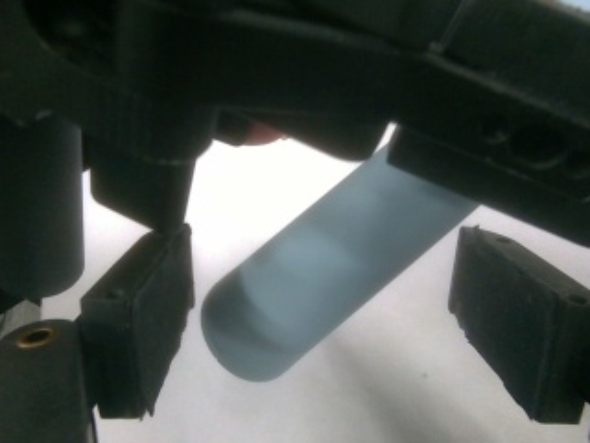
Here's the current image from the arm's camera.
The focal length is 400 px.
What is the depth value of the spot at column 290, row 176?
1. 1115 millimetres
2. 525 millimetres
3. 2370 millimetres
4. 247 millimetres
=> 4
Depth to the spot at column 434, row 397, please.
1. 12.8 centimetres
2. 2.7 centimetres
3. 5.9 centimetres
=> 1
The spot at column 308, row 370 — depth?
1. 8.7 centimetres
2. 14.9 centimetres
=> 2
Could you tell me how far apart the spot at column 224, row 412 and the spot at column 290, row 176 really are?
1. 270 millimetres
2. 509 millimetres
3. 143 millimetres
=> 3
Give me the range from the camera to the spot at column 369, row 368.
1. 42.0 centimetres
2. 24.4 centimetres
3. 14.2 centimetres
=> 3
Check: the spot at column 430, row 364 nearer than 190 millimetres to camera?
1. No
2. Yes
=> 2
